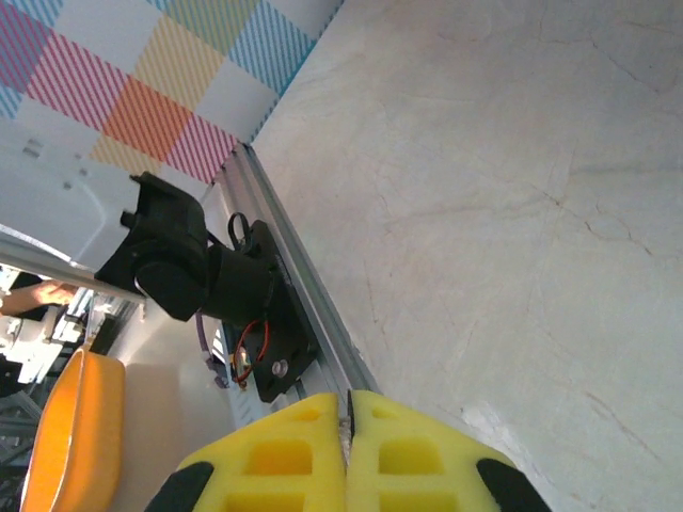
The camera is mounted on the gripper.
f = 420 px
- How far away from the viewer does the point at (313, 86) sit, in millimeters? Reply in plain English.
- The camera is separated from the point at (313, 86) by 495mm.
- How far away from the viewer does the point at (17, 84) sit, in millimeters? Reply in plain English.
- The camera is separated from the point at (17, 84) by 492mm.
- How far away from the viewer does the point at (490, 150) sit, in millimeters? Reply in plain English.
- The camera is separated from the point at (490, 150) by 264mm.
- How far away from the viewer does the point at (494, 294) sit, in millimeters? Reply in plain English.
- The camera is separated from the point at (494, 294) by 226mm.
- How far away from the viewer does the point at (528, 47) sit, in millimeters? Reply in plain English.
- The camera is separated from the point at (528, 47) by 270mm.
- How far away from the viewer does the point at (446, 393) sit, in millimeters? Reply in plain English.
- The camera is separated from the point at (446, 393) by 226mm.
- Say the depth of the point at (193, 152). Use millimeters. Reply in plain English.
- The distance between the lens and the point at (193, 152) is 610mm.
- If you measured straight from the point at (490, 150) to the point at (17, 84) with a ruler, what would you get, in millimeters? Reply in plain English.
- The distance from the point at (490, 150) to the point at (17, 84) is 544mm.
